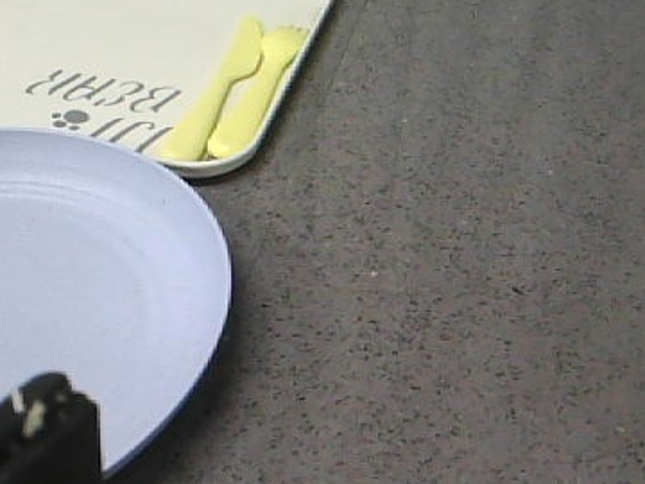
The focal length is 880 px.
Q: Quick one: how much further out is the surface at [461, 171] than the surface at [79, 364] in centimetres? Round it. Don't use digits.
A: eleven centimetres
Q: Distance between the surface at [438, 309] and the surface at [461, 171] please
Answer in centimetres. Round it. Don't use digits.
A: eleven centimetres
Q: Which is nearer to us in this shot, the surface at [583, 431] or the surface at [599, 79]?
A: the surface at [583, 431]
